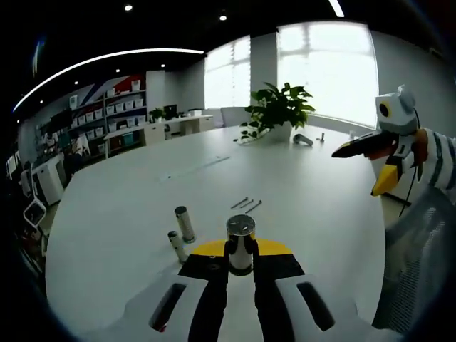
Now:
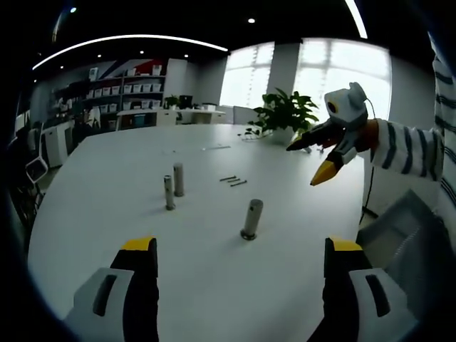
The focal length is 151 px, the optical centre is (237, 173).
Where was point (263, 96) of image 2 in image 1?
[252, 93]
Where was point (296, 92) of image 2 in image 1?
[286, 84]
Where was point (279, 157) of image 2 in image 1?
[282, 159]
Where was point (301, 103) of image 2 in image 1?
[293, 95]
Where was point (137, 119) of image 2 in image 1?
[126, 138]
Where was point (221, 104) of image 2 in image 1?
[206, 107]
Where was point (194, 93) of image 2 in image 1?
[177, 102]
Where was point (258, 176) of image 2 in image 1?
[270, 190]
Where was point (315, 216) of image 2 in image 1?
[342, 227]
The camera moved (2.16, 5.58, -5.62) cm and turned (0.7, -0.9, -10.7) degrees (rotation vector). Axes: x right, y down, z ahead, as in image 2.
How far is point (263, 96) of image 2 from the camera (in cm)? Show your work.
Match in image 1: (252, 93)
Lens distortion: too large to triangulate
Depth ≈ 87.5 cm
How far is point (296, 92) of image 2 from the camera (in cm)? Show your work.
Match in image 1: (286, 84)
Lens distortion: too large to triangulate
Depth ≈ 79.7 cm
